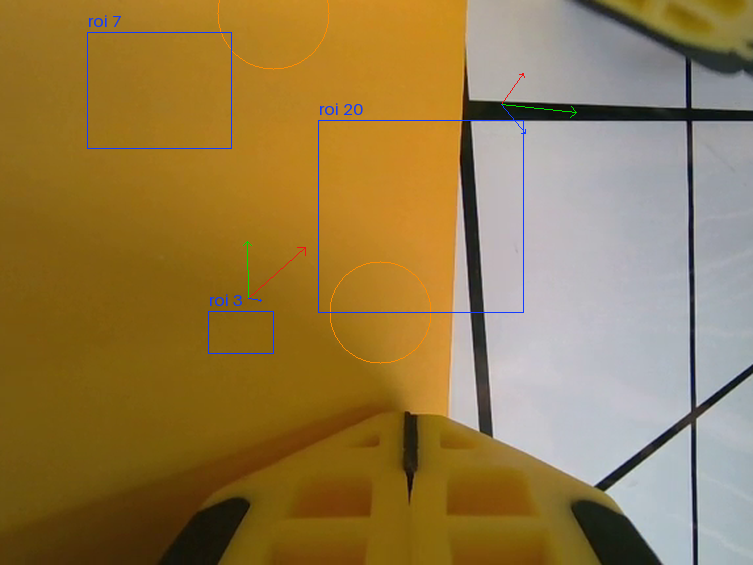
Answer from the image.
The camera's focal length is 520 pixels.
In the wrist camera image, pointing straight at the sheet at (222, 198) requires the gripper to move up.
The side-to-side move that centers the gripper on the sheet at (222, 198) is 2.6 cm to the left.
